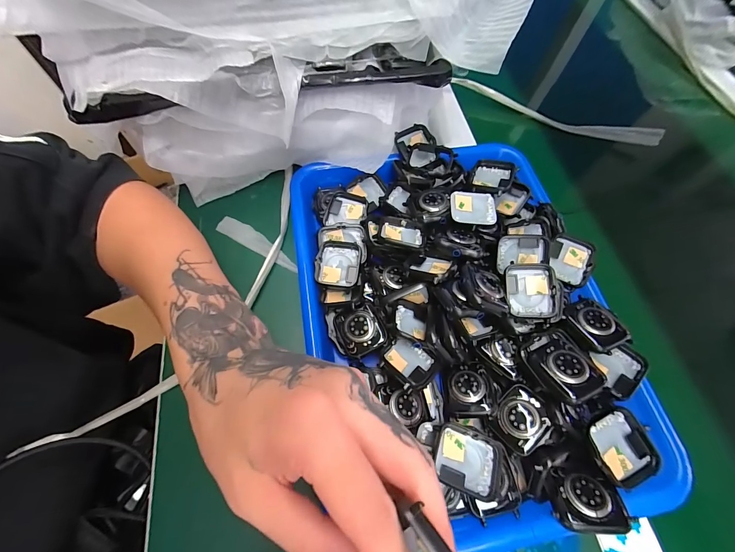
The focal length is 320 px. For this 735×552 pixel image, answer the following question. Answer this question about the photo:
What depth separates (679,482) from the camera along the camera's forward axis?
0.704 feet

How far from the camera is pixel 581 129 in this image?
1.329 ft

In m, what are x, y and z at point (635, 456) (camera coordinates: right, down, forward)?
(0.180, 0.121, 0.218)

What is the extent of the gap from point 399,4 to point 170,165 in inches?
8.90

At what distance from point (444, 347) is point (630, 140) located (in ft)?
1.23

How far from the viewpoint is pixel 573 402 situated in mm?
211

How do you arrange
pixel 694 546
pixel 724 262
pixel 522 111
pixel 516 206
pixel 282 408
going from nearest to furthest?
pixel 282 408 < pixel 516 206 < pixel 522 111 < pixel 694 546 < pixel 724 262

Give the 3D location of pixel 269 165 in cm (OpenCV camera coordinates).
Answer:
(-10.0, -11.2, 32.9)

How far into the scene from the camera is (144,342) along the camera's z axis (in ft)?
1.49

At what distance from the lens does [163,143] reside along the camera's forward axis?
28.0cm

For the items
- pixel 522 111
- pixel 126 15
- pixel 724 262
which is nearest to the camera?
pixel 126 15

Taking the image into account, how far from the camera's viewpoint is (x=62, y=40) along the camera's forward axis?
0.718 feet

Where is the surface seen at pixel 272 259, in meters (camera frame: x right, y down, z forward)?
(-0.090, -0.016, 0.304)

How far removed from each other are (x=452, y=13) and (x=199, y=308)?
256 millimetres

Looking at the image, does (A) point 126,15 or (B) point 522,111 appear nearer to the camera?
(A) point 126,15

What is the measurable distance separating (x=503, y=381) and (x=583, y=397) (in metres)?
0.06

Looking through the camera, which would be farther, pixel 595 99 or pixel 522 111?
pixel 595 99

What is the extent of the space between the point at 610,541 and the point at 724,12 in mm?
682

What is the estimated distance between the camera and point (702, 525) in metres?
0.71

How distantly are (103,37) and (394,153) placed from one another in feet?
0.79

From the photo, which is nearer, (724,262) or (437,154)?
(437,154)

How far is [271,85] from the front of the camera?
0.838 ft

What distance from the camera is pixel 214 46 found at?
0.23m
